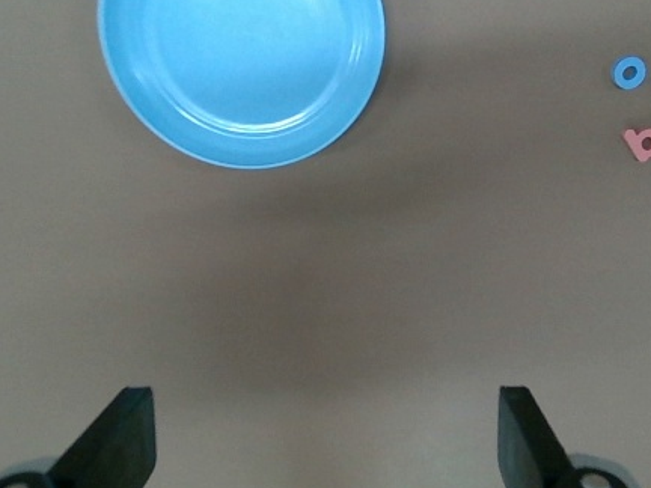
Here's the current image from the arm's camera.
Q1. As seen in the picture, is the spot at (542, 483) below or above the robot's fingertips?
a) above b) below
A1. b)

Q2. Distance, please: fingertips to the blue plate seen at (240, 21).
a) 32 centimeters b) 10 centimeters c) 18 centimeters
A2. a)

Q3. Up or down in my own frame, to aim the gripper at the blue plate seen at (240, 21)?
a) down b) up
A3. b)

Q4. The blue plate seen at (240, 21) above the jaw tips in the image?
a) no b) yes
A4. b)

